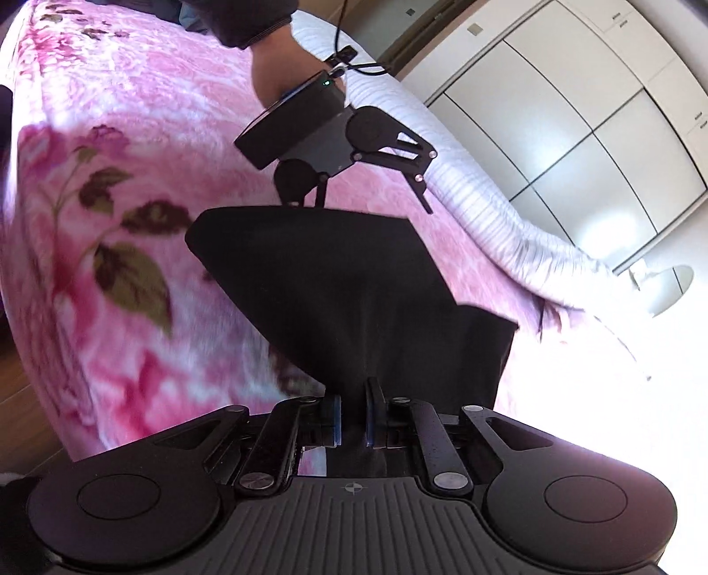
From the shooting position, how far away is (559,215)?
1.759m

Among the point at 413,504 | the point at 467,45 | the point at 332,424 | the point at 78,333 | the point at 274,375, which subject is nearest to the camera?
the point at 413,504

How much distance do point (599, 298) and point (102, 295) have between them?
95.1cm

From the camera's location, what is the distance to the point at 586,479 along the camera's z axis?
0.050m

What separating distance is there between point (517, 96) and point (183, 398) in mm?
2243

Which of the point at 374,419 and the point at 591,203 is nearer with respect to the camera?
the point at 374,419

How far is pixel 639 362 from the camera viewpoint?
1.994 feet

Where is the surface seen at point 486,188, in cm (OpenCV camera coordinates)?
(30.4, -28.1, 70.6)

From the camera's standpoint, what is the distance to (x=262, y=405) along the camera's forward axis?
0.207 m

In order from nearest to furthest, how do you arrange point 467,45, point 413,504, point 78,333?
1. point 413,504
2. point 78,333
3. point 467,45

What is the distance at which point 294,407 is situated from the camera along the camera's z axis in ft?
0.307

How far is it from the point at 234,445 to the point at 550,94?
7.425 feet

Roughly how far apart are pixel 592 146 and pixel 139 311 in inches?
87.98

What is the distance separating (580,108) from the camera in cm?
137.9

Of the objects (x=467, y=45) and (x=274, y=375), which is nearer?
(x=274, y=375)

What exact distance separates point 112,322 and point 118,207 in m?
0.105

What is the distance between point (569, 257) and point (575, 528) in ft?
2.823

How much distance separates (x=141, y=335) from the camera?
0.177m

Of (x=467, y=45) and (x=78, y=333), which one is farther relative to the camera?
(x=467, y=45)

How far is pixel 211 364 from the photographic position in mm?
200

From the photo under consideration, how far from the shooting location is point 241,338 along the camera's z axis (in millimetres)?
225

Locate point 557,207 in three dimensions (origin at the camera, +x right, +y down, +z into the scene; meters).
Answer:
(1.265, -0.631, 1.743)

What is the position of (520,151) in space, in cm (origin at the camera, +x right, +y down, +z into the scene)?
(102.5, -97.9, 172.9)
